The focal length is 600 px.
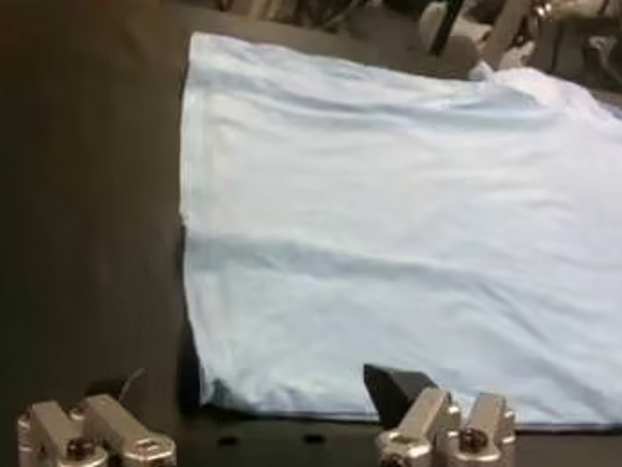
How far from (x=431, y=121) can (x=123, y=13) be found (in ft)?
1.024

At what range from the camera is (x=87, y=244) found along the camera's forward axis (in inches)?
12.41

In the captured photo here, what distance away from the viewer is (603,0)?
7.099 feet

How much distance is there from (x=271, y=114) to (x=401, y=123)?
0.402 ft

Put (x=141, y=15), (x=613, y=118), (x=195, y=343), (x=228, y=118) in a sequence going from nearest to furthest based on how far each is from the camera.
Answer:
1. (x=195, y=343)
2. (x=228, y=118)
3. (x=141, y=15)
4. (x=613, y=118)

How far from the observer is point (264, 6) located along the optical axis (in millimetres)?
2594

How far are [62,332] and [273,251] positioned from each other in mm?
132

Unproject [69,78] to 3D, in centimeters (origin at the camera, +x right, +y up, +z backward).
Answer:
(-18.8, 12.1, -44.1)

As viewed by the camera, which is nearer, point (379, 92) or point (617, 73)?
point (379, 92)

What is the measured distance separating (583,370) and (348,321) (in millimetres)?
137

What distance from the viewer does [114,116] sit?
16.52 inches

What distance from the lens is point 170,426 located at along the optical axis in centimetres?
25.4

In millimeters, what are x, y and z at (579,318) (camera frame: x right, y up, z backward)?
(167, -54, -396)

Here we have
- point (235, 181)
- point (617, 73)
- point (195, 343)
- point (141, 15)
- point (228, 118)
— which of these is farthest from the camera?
point (617, 73)

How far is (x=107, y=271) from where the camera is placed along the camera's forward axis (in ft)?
1.000

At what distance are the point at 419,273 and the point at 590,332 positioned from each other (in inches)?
4.34

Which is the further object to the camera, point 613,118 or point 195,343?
point 613,118

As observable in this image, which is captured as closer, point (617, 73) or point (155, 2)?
point (155, 2)

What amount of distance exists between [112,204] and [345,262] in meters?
0.145

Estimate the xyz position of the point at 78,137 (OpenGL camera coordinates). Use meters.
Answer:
(-0.159, 0.065, -0.387)

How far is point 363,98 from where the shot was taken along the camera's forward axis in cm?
55.9

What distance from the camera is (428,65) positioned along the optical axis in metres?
0.681

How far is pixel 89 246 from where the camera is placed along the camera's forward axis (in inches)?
12.39
